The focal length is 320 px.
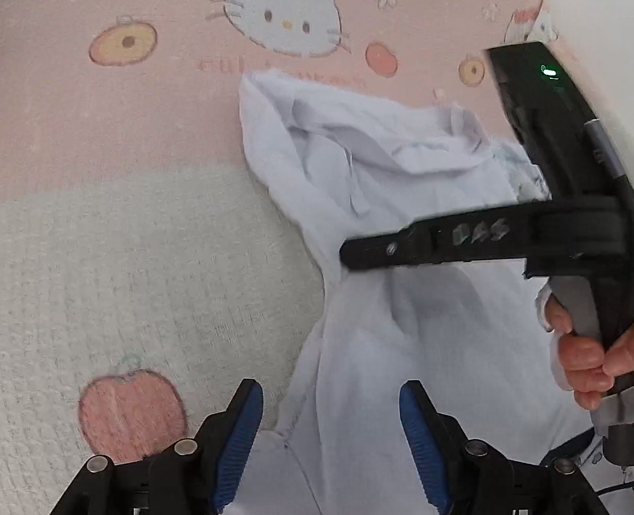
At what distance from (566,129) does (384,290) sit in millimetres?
128

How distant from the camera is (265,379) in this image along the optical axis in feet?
0.460

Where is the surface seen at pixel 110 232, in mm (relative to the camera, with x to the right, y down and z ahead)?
(-112, -17, 145)

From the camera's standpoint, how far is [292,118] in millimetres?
212

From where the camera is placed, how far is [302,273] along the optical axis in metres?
0.172

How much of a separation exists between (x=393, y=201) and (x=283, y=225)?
8.3cm

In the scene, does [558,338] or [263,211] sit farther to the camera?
[263,211]

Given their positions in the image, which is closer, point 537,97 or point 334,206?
point 537,97

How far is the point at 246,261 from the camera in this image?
165 millimetres

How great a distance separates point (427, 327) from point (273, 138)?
0.152 meters

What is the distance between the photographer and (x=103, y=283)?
132 millimetres

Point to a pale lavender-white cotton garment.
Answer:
[387,276]

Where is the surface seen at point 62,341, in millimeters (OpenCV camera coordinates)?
(-124, 35, 111)

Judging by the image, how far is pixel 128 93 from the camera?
7.20 inches

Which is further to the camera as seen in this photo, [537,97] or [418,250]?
[418,250]

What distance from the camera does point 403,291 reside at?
181 millimetres

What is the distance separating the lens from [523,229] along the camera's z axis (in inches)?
3.59
